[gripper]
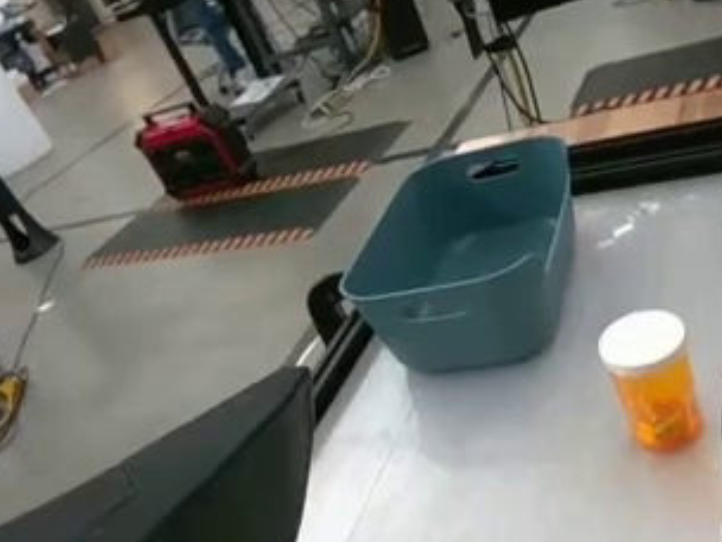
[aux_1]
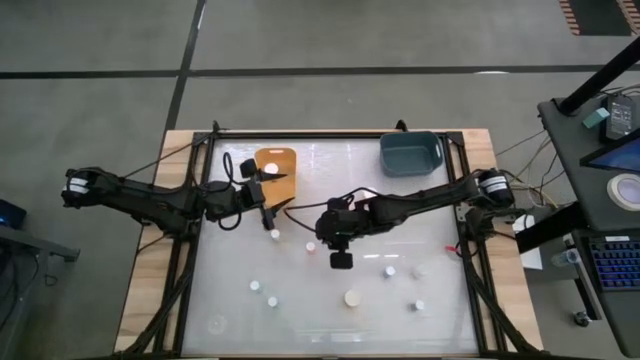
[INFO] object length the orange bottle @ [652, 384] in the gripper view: 7.6 centimetres
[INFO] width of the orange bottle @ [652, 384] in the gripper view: 4.0 centimetres
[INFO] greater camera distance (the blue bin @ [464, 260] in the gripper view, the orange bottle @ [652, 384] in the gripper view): the blue bin
